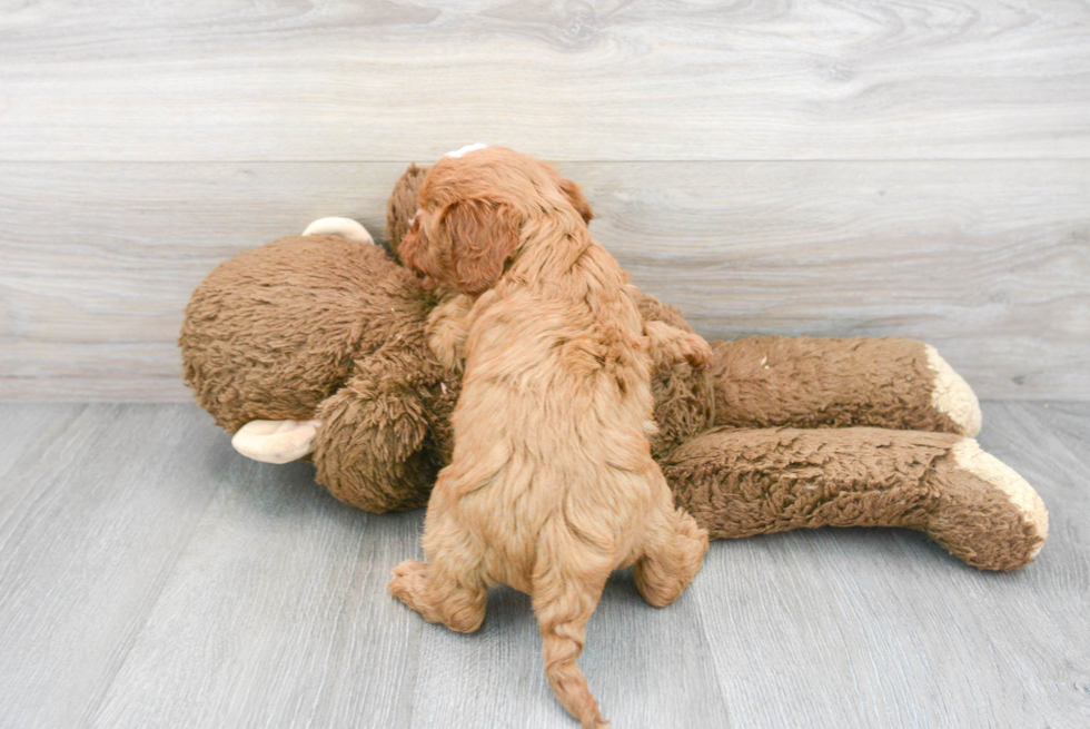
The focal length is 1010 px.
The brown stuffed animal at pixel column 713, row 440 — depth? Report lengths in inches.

24.9 inches

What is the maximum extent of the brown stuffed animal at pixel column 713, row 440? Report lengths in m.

0.530 meters

